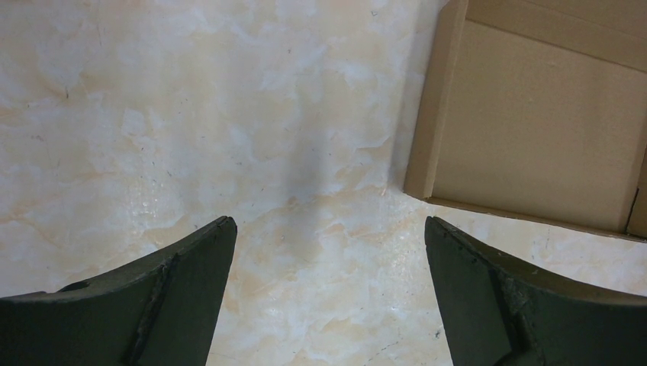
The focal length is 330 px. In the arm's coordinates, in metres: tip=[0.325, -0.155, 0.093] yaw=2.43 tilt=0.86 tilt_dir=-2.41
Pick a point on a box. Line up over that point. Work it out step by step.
Box: at (529, 146)
Where the gripper would land: (312, 209)
Offset right in the picture ≈ 0.164 m
Offset up in the picture ≈ 0.045 m
Picture right, in the arm's axes = (cos(yaw), sin(yaw)) = (cos(2.43), sin(2.43)) = (-0.757, 0.653)
Picture up, in the arm's axes = (-sin(yaw), cos(yaw)) = (-0.653, -0.757)
Move = offset right · picture right + offset up · picture up = 0.164 · (-0.757, 0.653) + 0.045 · (-0.653, -0.757) = (-0.154, 0.073) m
Goal = tip + move = (0.325, -0.155) + (-0.154, 0.073) = (0.171, -0.082) m
Distance to move = √((-0.154)² + 0.073²) = 0.170 m
Lined up before moving (within 0.02 m)? 0.170 ≥ 0.02, so no
